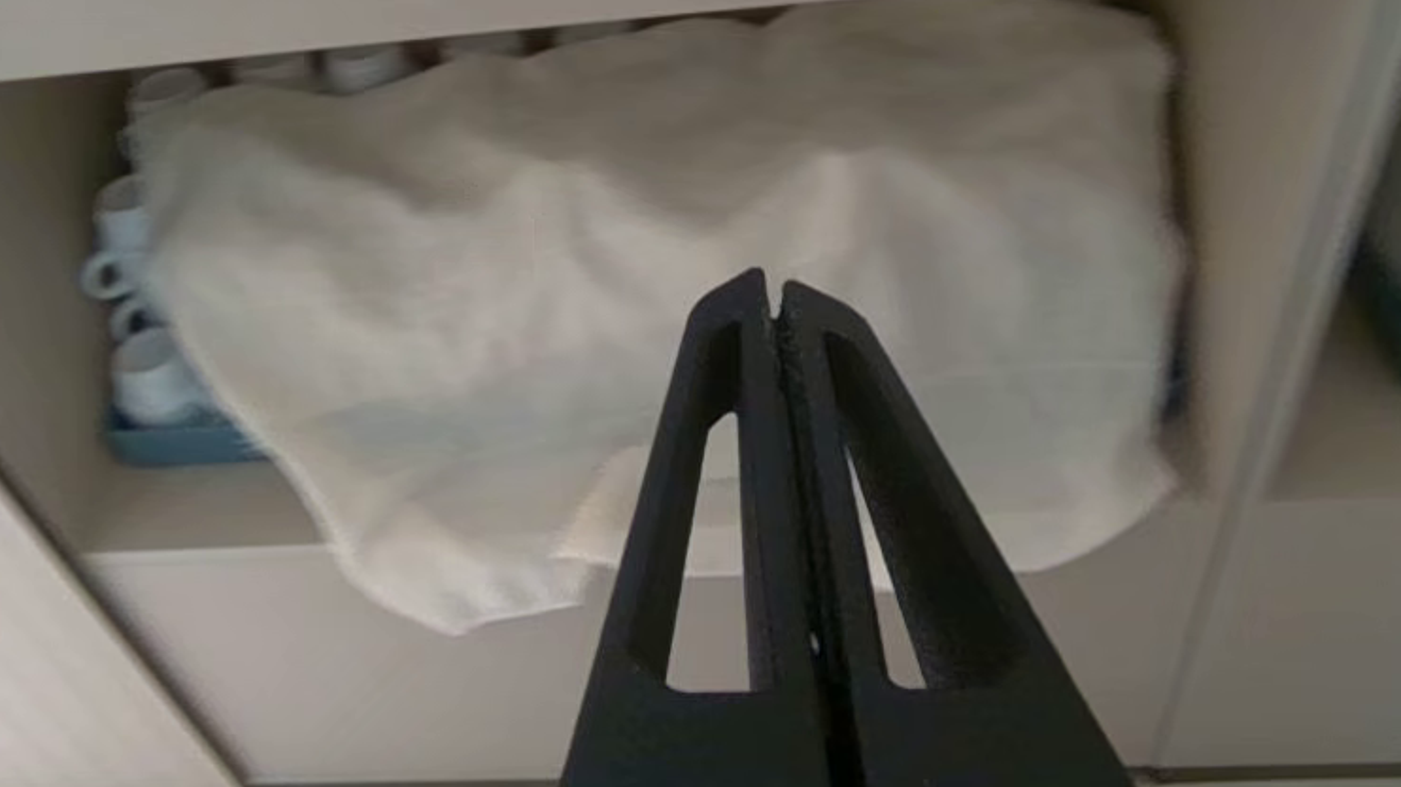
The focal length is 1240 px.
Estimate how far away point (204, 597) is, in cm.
94.1
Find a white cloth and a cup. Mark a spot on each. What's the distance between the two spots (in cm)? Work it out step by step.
White cloth: at (444, 240), depth: about 83.7 cm
Cup: at (159, 391), depth: about 92.9 cm
Difference across the image: about 25.5 cm
Depth difference = 92.9 - 83.7 = 9.2 cm
Total distance = sqrt(difference across the image^2 + depth difference^2) = sqrt(25.5^2 + 9.2^2) = 27.1 cm
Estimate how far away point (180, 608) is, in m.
0.951
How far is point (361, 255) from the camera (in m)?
0.853
